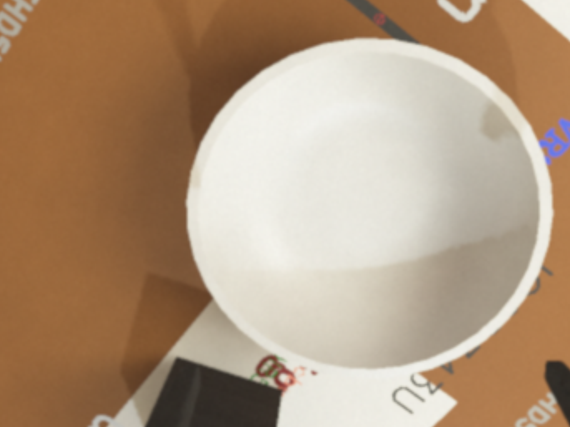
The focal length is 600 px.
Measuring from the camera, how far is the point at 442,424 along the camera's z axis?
0.213 metres

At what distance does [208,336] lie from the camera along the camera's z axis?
0.209m

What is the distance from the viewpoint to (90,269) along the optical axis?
0.204m

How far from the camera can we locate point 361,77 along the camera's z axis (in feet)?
0.531

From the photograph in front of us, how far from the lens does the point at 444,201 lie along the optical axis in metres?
0.179

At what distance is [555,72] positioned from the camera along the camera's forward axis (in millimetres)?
166

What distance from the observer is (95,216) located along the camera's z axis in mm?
197

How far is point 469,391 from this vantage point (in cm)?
20.8

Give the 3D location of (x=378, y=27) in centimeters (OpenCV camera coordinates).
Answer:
(2.7, -5.3, 16.6)

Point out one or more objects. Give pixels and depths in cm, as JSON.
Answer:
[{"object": "bowl", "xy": [369, 208], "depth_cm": 18.2}]
